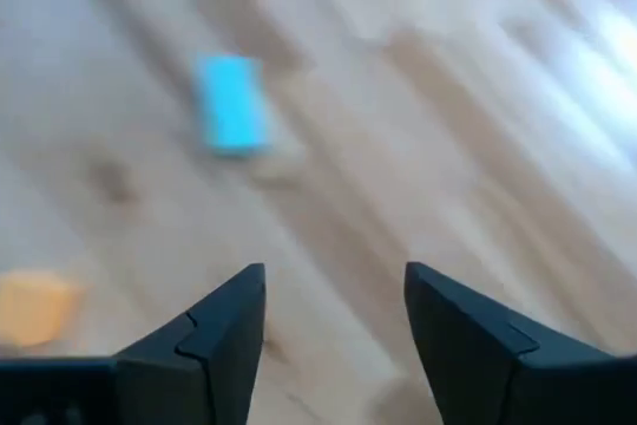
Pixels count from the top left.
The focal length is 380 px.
### From the camera's point of view, which way should the gripper move to reach the orange cube at column 30, row 307, right or left?
left

### From the camera's view, which side of the orange cube at column 30, row 307 should I push, right or left, to slide it away from the teal block at column 229, row 82?
right

